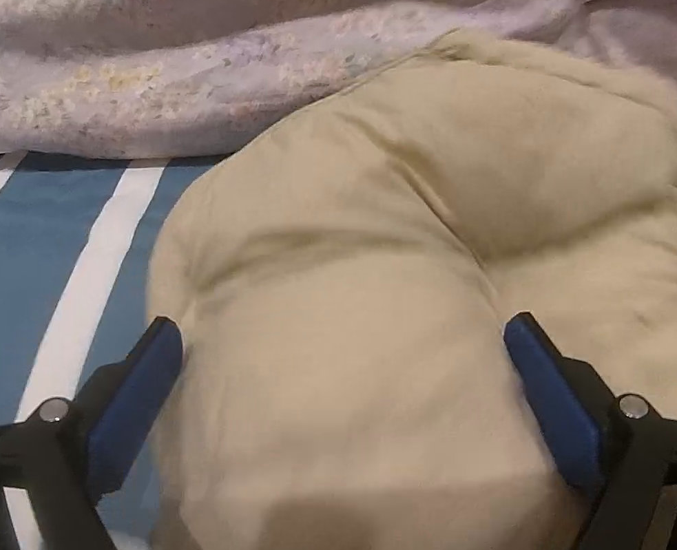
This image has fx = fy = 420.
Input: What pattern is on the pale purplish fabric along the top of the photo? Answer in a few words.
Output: A small floral print
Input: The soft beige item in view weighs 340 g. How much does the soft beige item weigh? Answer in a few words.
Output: 340 g
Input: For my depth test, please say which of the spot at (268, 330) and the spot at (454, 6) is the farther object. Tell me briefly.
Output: The spot at (454, 6), I'd say.
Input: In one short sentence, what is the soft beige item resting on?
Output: The soft beige item is resting on a blue fabric with white stripes.
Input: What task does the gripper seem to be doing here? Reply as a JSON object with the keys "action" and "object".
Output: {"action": "grasping or handling", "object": "soft beige fabric item"}
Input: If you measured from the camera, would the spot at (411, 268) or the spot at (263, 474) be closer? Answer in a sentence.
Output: The spot at (263, 474) is the nearer one.
